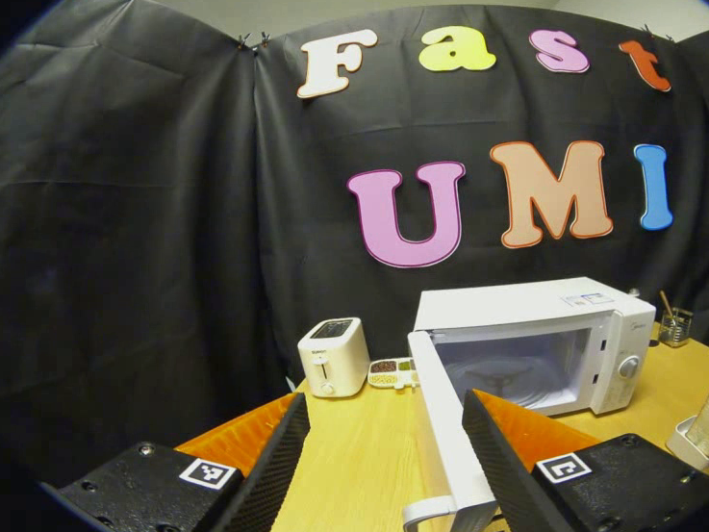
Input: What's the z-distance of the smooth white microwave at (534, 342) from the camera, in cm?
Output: Around 55.7 centimeters.
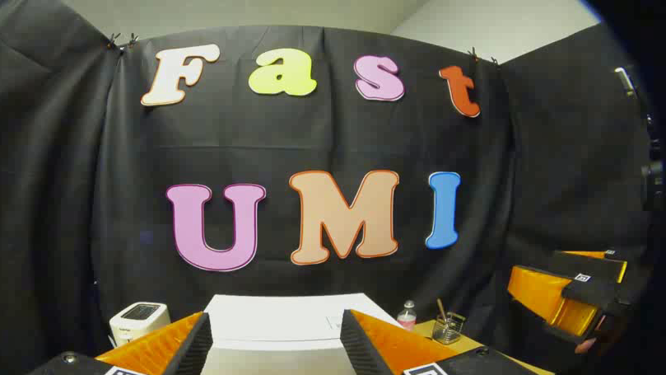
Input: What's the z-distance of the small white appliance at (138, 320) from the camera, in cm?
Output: Around 44.8 centimeters.
